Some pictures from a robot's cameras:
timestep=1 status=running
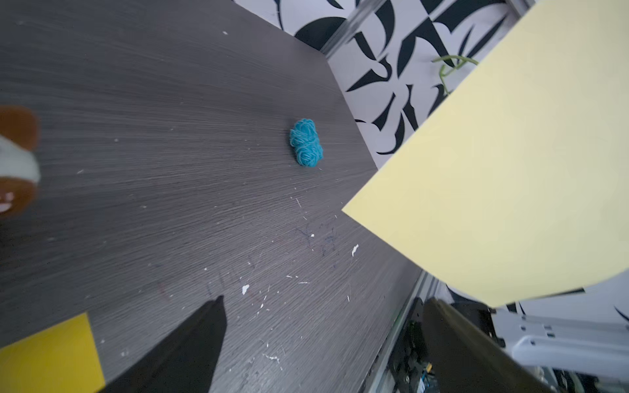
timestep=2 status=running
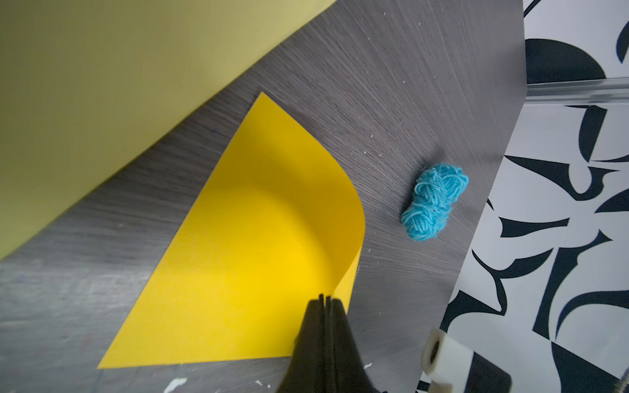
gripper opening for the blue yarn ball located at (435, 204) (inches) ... 1.9
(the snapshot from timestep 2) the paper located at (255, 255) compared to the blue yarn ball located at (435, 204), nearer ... paper
